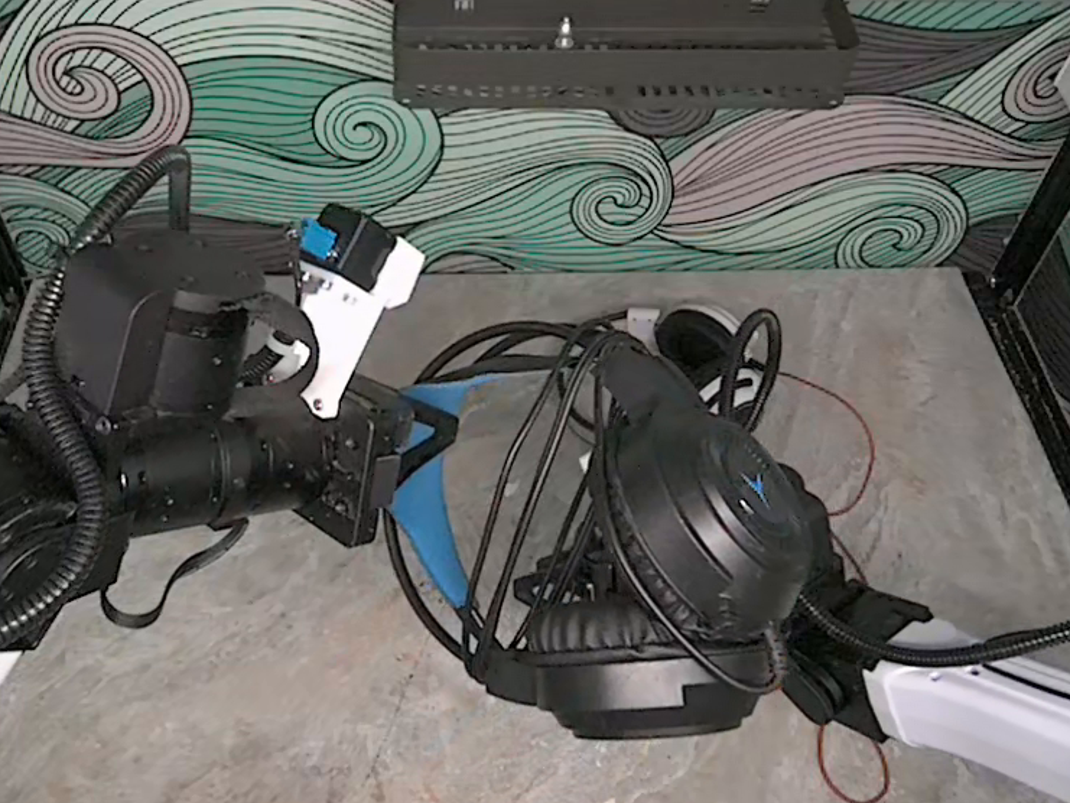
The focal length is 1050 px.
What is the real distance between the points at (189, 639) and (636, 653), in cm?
64.6
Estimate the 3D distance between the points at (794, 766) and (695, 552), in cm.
58.7
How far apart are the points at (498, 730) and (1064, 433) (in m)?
0.740
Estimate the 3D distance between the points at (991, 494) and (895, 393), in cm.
14.6
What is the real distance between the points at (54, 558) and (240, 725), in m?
0.583
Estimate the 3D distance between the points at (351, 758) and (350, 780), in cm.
1.8
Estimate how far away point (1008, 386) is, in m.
1.159
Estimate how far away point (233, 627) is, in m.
0.960
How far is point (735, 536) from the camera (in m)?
0.396
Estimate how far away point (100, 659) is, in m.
0.937
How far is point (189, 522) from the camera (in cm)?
44.4
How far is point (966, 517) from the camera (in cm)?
104.4
